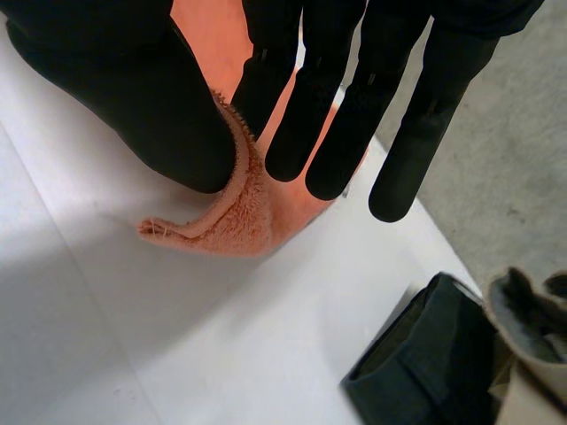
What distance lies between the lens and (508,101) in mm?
508

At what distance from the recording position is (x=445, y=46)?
100mm

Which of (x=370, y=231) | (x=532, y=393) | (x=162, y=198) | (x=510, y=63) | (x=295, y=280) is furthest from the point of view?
(x=510, y=63)

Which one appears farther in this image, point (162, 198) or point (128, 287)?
point (162, 198)

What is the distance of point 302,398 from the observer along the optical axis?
21.0cm

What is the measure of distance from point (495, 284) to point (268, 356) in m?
0.198

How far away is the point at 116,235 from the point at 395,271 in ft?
0.971

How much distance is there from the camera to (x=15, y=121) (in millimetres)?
180

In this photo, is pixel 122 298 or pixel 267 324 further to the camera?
pixel 267 324

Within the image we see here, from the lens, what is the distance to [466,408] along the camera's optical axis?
0.207 m

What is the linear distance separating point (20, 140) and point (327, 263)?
0.752 feet

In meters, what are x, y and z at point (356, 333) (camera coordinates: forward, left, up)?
(0.278, -0.061, -0.099)

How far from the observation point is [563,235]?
50.3 centimetres

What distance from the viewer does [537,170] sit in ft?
1.650

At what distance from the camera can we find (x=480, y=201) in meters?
0.559

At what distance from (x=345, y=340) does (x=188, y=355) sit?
134mm

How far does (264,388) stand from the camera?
0.644 feet

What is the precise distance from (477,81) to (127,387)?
595 millimetres

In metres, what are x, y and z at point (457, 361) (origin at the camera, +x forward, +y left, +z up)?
(0.237, -0.121, -0.104)

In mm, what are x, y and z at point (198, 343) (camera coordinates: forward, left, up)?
(183, 43, -70)

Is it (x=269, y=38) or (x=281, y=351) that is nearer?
(x=269, y=38)

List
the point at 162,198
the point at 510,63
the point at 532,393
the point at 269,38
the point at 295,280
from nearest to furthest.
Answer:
the point at 269,38 < the point at 532,393 < the point at 162,198 < the point at 295,280 < the point at 510,63

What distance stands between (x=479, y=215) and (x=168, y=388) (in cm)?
55.6
